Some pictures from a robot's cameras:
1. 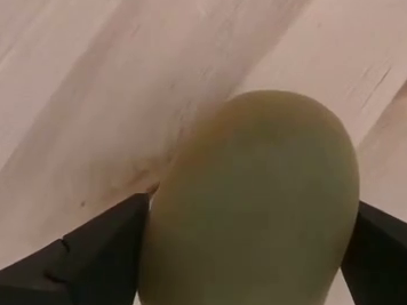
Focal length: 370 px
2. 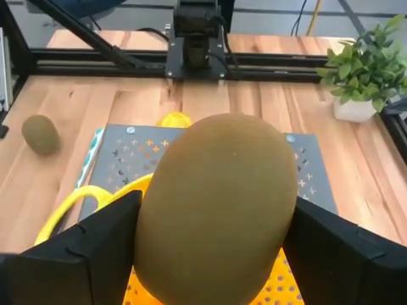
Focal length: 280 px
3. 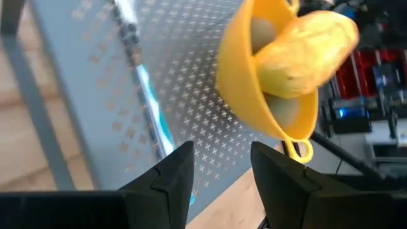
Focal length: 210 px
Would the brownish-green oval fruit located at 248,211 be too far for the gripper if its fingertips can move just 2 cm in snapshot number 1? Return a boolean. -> true
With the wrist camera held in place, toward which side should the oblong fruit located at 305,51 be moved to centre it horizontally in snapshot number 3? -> left
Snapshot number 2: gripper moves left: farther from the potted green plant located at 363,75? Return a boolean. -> true
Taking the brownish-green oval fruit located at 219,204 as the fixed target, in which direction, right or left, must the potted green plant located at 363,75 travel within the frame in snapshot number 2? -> left
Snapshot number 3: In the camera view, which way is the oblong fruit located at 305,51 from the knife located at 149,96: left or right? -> right
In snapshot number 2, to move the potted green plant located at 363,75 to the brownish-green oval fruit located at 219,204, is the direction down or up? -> down
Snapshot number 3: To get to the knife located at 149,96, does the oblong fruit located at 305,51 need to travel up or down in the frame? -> down
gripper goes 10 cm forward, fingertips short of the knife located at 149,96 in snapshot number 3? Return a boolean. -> false
